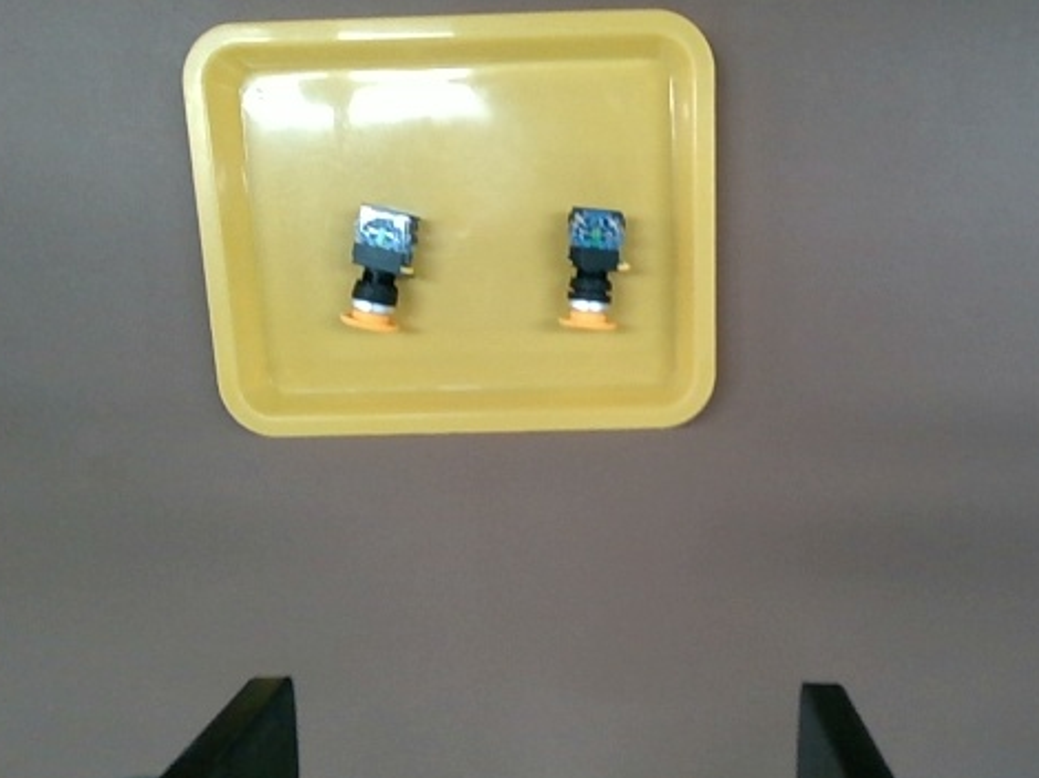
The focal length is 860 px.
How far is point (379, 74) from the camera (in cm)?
56.2
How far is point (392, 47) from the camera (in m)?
0.545
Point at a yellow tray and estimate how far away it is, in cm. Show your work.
Position in the image: (478, 122)
Opposite edges: (199, 229), (713, 217)
Size in the image = √((713 - 199)² + (229 - 217)²) = 514 px
Actual size ≈ 33.6 cm
Distance from the camera = focal length · actual size / size in the image = 860 · 33.6 / 514 = 56.2 cm
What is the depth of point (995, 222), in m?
0.574
